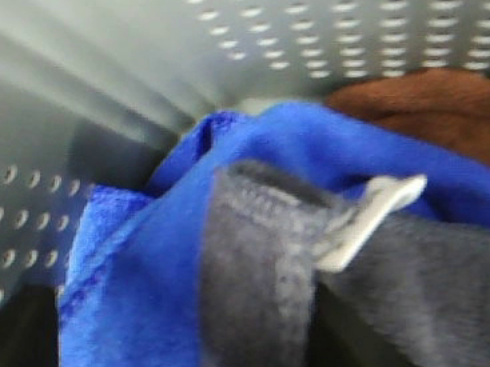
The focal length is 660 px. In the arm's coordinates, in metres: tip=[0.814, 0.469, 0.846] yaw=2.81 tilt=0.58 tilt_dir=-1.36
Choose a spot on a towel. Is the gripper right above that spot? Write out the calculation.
Towel: pixel (265, 323)
Where the gripper would land: (191, 322)
Offset right in the image ≈ 0.017 m
Offset up in the image ≈ 0.002 m
Image right, in the arm's axes = (cos(yaw), sin(yaw)) = (cos(2.81), sin(2.81)) = (-0.946, 0.326)
Image up, in the arm's axes = (-sin(yaw), cos(yaw)) = (-0.326, -0.946)
Move = offset right × image right + offset up × image up = 0.017 × (-0.946, 0.326) + 0.002 × (-0.326, -0.946) = (-0.017, 0.004) m
Goal = tip + move = (0.814, 0.469) + (-0.017, 0.004) = (0.797, 0.473) m
Length of the move = √((-0.017)² + 0.004²) = 0.017 m
Lined up (within 0.02 m)? 0.017 < 0.02, so yes
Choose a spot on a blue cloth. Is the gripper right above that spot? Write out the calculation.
Blue cloth: pixel (124, 350)
Where the gripper would land: (191, 322)
Offset right in the image ≈ -0.015 m
Offset up in the image ≈ -0.007 m
Image right, in the arm's axes = (cos(yaw), sin(yaw)) = (cos(2.81), sin(2.81)) = (-0.946, 0.326)
Image up, in the arm's axes = (-sin(yaw), cos(yaw)) = (-0.326, -0.946)
Move = offset right × image right + offset up × image up = -0.015 × (-0.946, 0.326) + (-0.007) × (-0.326, -0.946) = (0.016, 0.002) m
Goal = tip + move = (0.814, 0.469) + (0.016, 0.002) = (0.830, 0.471) m
Length of the move = √(0.016² + 0.002²) = 0.016 m
Lined up (within 0.02 m)? 0.016 < 0.02, so yes
